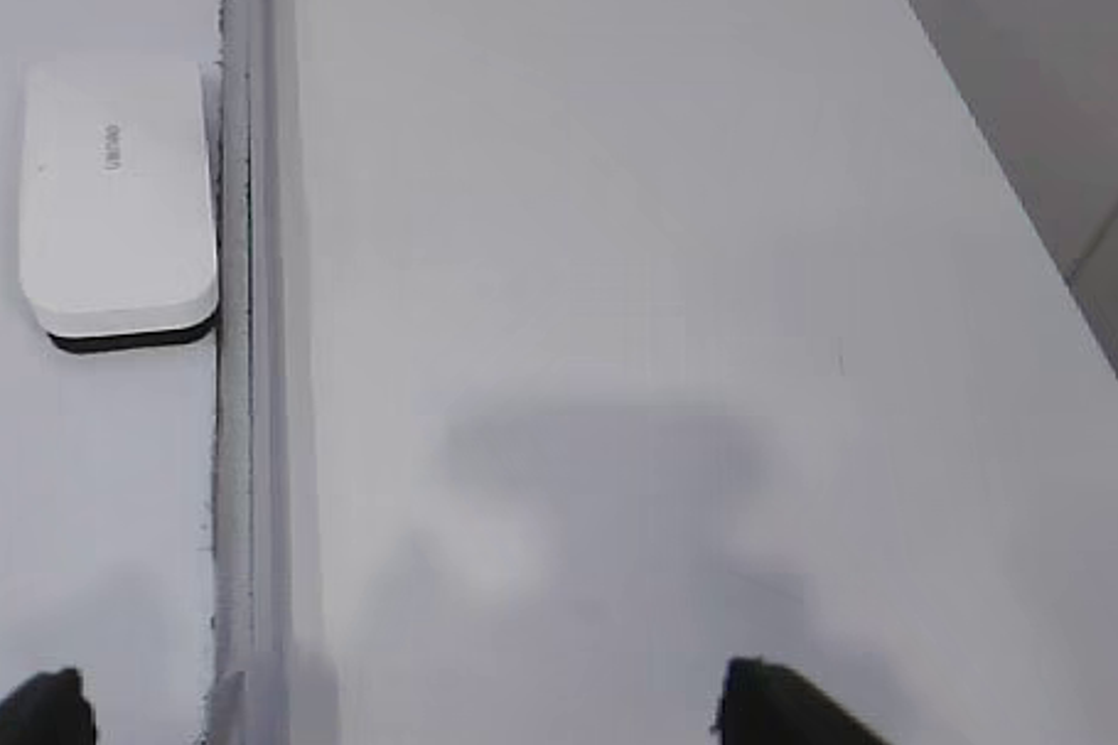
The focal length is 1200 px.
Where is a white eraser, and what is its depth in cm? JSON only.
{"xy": [119, 256], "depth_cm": 39.5}
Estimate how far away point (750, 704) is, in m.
0.109
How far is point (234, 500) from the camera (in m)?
0.365
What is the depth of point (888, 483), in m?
0.389
